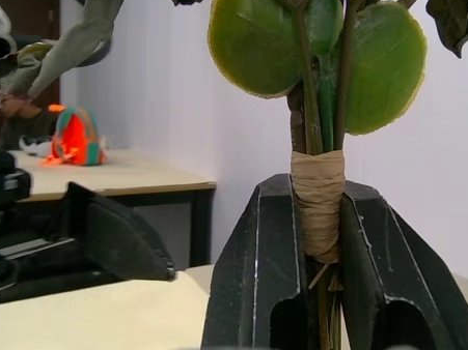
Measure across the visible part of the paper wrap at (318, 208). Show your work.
Actual size ≈ 2.2 cm
Edges: (317, 156), (320, 262)
Apparent size = sqrt((320 - 317)^2 + (262 - 156)^2) = 106 px
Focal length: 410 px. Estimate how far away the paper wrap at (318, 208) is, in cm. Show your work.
Depth = focal length * actual size / apparent size = 410 * 2.2 / 106 = 8.5 cm
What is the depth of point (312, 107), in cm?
8.3
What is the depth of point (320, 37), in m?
0.083
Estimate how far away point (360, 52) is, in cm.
8.6
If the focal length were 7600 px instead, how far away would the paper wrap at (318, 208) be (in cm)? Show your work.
Depth = focal length * actual size / apparent size = 7600 * 2.2 / 106 = 157.7 cm
